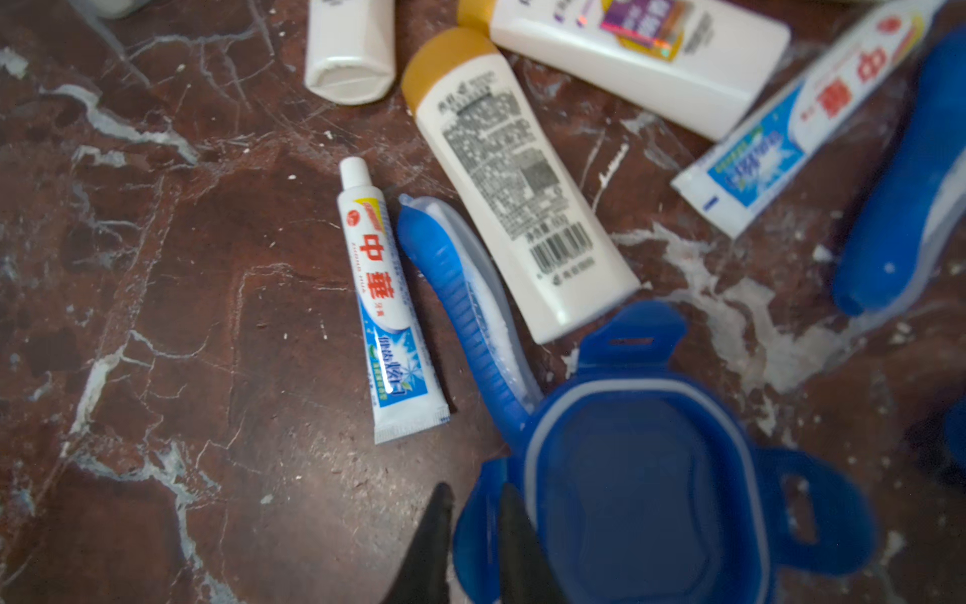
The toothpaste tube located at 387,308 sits 68mm from the gripper's fingertips.
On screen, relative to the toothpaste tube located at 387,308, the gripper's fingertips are lower.
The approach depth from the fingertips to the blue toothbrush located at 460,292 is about 53mm.
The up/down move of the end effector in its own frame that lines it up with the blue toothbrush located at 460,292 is 34mm up.
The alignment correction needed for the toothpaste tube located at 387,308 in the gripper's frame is 33mm left and 28mm up.
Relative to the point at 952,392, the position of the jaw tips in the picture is lower.
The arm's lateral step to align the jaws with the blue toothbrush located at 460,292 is 5mm left.
